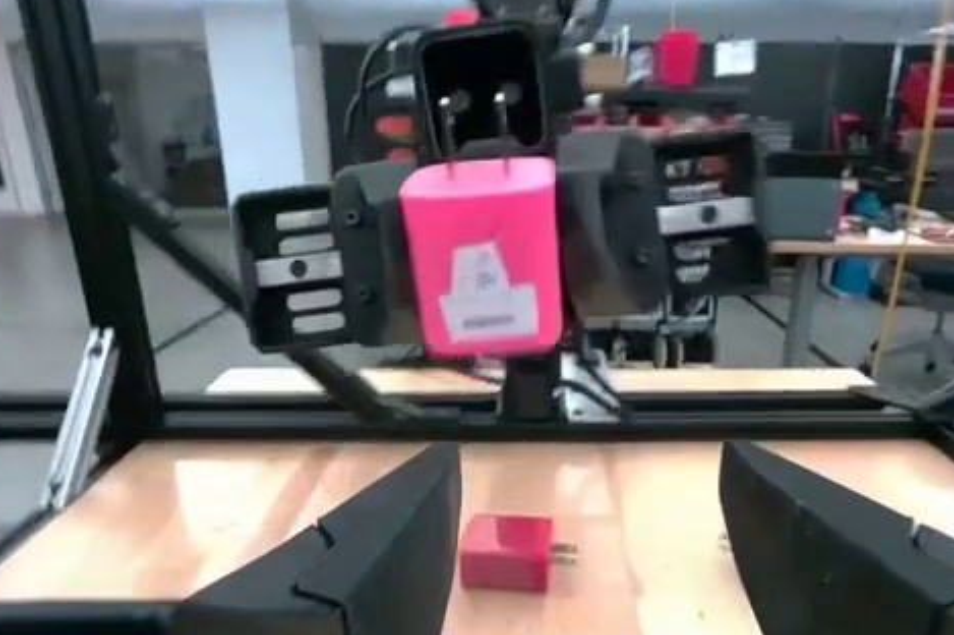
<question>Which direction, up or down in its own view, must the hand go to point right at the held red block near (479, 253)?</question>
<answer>Up.</answer>
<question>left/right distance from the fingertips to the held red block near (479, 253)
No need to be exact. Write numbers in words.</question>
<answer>Two centimetres to the left.</answer>
